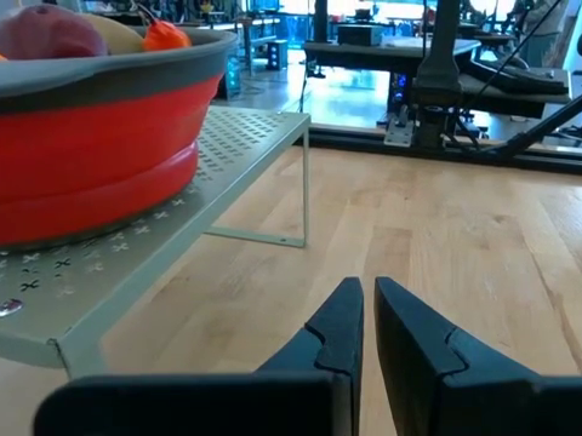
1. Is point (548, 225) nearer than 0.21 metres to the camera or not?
No.
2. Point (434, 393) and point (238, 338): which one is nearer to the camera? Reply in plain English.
Comparing point (434, 393) and point (238, 338), the smaller distance from the camera belongs to point (434, 393).
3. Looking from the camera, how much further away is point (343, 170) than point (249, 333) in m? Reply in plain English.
Along the depth axis, point (343, 170) lies beyond point (249, 333) by 0.334 metres.
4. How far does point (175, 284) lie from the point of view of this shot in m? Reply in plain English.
From the lens, point (175, 284) is about 0.412 metres away.
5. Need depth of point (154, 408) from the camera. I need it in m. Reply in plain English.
Seen from the camera, point (154, 408) lies at a depth of 0.037 metres.
